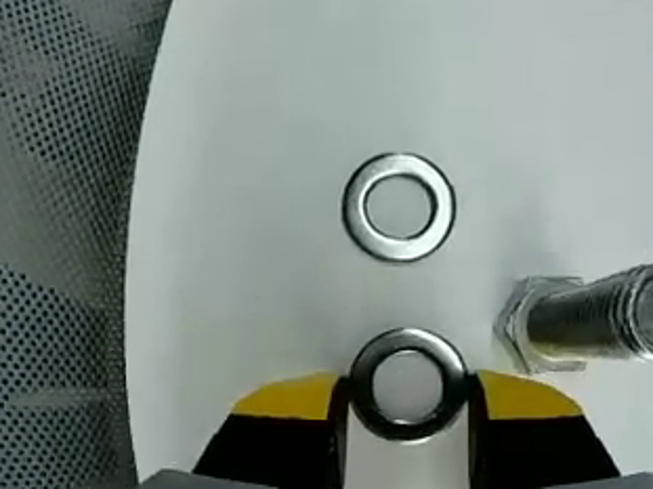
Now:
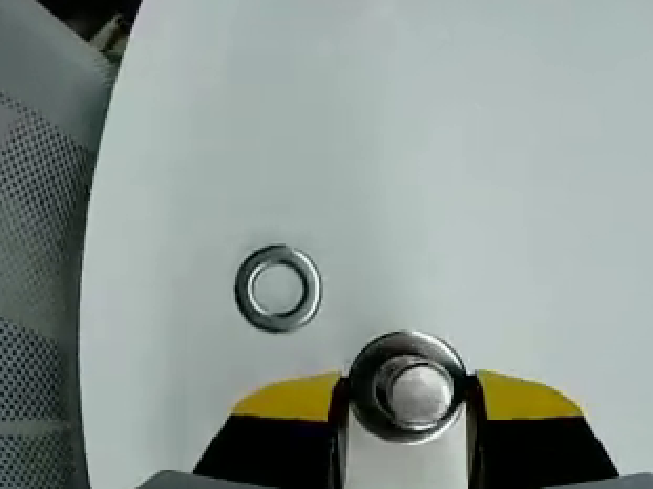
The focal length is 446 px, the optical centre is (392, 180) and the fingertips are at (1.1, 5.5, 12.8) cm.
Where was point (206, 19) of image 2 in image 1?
out of view
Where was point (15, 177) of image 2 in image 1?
[59, 121]
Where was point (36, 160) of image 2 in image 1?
[79, 96]
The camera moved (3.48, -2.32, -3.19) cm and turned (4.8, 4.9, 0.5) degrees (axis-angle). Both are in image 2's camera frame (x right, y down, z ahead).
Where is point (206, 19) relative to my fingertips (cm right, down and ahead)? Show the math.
Match in image 1: out of view, so can't triangulate
Depth ≈ 23.5 cm
Right of the camera ≈ -11.0 cm
Down from the camera ≈ -9.5 cm
Offset = (right, down, depth) - fingertips = (-11.0, -9.5, 23.5) - (1.1, 5.5, 12.8) = (-12.1, -15.0, 10.7) cm
Between the fingers? no
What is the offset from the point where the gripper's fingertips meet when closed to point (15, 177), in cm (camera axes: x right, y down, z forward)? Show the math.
Match in image 1: (59, 121)
Lens distortion: too large to triangulate
Depth ≈ 15.9 cm
Right of the camera ≈ -18.4 cm
Down from the camera ≈ -0.1 cm
Offset = (right, down, depth) - fingertips = (-18.4, -0.1, 15.9) - (1.1, 5.5, 12.8) = (-19.5, -5.6, 3.1) cm
Between the fingers? no
